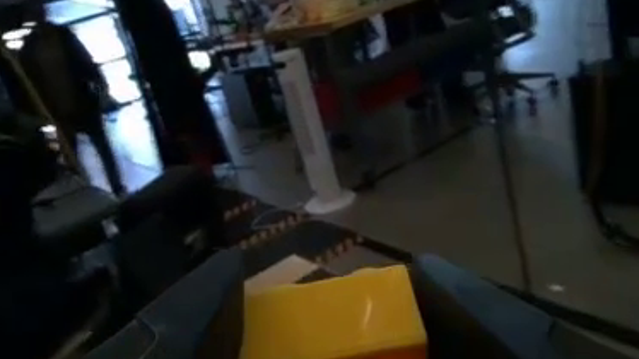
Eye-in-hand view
Of the surface at x=479, y=106 and the surface at x=188, y=341, which is a longer way from the camera? Answer: The surface at x=479, y=106 is the more distant one.
Please tell me the depth of the surface at x=475, y=77 as seen from the camera. Answer: The surface at x=475, y=77 sits about 13.2 feet away.
Camera distance of the surface at x=417, y=159? Answer: I'd estimate 11.7 feet.
Which is closest to the camera between the surface at x=494, y=217 and the surface at x=426, y=135? Answer: That would be the surface at x=494, y=217.
How far is the surface at x=494, y=26 from me, looking through this camera? Answer: I'd say 12.2 feet.
